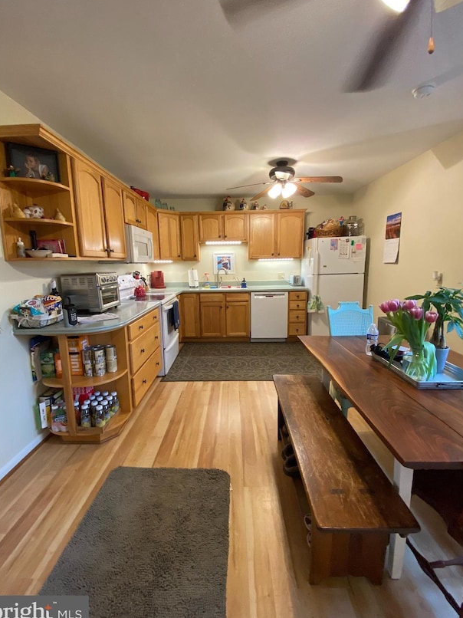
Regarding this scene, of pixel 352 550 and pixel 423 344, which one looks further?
pixel 423 344

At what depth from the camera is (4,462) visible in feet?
5.36

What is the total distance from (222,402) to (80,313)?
5.09 ft

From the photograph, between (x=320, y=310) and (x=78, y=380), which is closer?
(x=78, y=380)

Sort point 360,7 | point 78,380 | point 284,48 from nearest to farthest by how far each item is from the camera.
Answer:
1. point 360,7
2. point 284,48
3. point 78,380

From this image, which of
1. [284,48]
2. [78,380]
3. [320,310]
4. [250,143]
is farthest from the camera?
[320,310]

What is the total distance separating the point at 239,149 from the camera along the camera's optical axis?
241 cm

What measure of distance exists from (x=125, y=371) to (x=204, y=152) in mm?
2222

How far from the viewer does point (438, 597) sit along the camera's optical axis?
1.06 metres

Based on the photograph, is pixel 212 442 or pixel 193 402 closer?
pixel 212 442

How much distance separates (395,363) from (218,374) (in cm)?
198

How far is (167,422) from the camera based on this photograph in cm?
218

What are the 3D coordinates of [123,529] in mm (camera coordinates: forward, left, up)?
(1303, 557, -1136)

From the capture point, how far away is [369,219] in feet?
12.1

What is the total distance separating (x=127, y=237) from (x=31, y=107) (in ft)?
4.15

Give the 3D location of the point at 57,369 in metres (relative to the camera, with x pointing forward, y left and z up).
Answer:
(1.91, 1.34, -0.46)

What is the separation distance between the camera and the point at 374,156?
271 centimetres

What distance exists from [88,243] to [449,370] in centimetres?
261

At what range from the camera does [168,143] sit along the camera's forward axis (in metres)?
2.25

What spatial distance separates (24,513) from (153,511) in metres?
0.74

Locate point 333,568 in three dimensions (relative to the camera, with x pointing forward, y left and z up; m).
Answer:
(1.08, -0.43, -1.09)

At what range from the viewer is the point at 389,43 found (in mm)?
1201

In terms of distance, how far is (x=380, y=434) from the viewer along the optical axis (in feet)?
3.07
